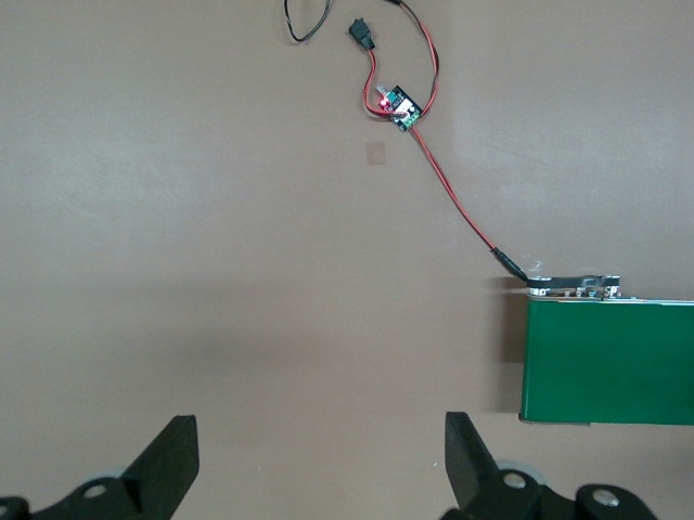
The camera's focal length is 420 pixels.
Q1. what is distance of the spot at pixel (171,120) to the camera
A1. around 551 mm

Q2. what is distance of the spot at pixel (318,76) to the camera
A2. around 538 mm

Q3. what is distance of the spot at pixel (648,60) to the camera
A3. around 520 mm

